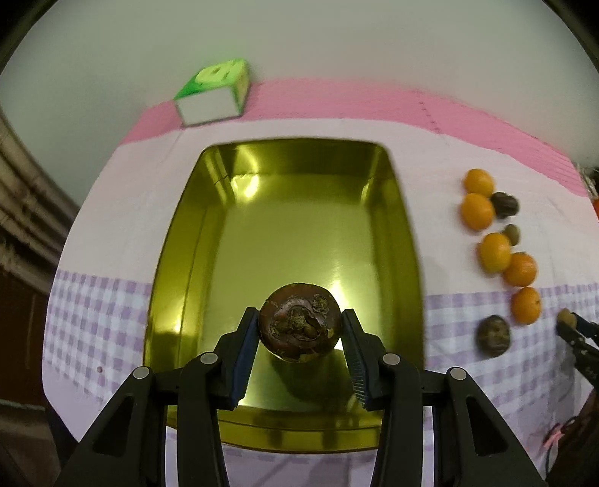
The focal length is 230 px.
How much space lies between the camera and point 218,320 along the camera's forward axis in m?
0.17

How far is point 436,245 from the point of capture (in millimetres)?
196

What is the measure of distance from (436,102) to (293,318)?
45.9 centimetres

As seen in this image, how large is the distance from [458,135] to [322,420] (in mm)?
417

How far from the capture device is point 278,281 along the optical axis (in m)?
0.18

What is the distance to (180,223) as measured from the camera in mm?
167

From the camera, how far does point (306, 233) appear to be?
20.4 cm

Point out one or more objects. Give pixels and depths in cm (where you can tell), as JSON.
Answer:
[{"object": "dark brown water chestnut", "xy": [300, 324]}, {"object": "gold tin", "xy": [207, 232], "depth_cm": 20.8}]

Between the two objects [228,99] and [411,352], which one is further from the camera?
[228,99]

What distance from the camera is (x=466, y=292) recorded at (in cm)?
17.1

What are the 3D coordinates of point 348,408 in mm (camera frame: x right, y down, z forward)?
(36, 119, 136)

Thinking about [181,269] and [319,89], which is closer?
[181,269]

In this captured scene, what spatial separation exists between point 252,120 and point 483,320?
0.37 m

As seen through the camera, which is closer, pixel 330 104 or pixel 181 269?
pixel 181 269

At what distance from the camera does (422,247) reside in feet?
0.64

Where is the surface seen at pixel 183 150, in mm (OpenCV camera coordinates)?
(-160, -129, 276)

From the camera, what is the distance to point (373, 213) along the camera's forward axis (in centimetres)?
21.2

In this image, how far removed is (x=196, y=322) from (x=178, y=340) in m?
0.02
